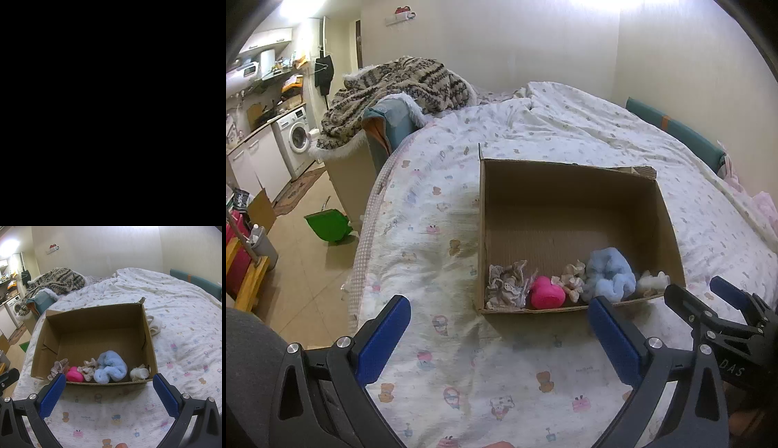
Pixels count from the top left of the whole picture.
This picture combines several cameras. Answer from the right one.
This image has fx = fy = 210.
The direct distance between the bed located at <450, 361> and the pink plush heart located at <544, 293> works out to 14.5 centimeters.
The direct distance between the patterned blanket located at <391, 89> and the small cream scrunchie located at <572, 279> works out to 70.4 centimeters.
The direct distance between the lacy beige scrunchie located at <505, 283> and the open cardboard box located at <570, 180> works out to 17.4 centimeters.
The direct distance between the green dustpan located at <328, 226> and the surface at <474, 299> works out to 103.0 centimeters.
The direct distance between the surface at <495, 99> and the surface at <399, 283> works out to 137.3 centimeters.
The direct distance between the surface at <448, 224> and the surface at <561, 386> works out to 30.9 centimeters.
